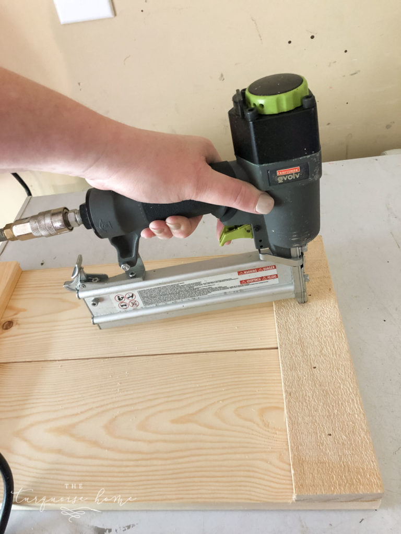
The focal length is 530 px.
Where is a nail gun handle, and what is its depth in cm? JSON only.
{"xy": [139, 214], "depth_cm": 54.6}
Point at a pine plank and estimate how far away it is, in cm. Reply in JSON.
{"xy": [323, 395], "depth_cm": 53.5}
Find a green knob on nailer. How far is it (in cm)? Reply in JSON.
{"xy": [276, 93], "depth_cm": 45.3}
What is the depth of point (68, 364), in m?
0.627
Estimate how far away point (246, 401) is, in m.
0.553
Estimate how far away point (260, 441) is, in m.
0.520
